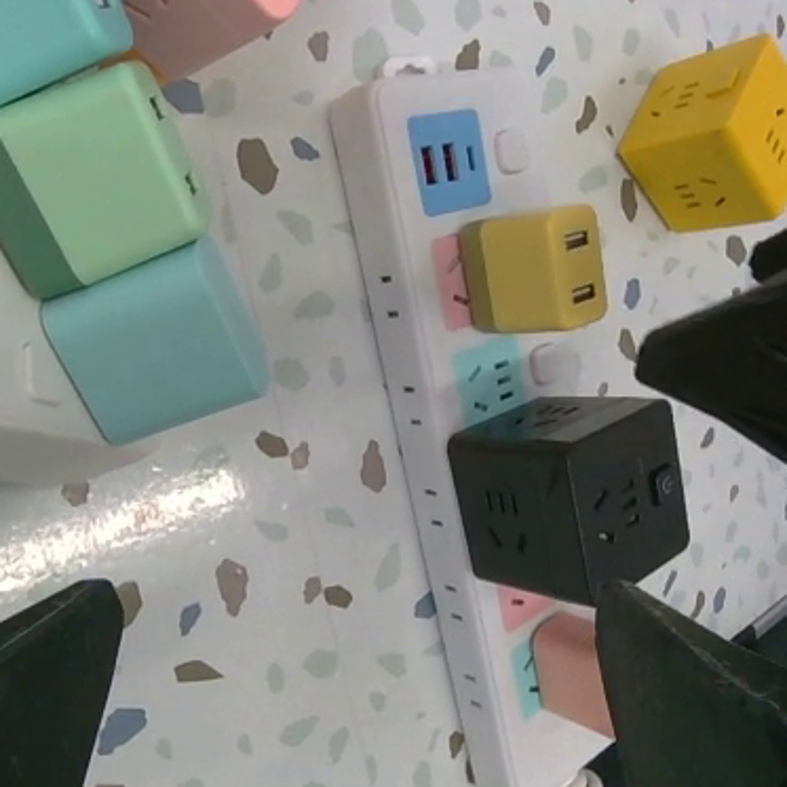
- If the arm must stay on the far side of the black cube socket at (570, 496) from the pink cube socket at (197, 3), which side of the black cube socket at (570, 496) should it be on, left or right?
(A) left
(B) right
- (B)
- Suppose the pink cube socket at (197, 3) and the black cube socket at (570, 496) switched positions. On which side of the black cube socket at (570, 496) would the pink cube socket at (197, 3) then be, right or left?
(A) right
(B) left
- (A)
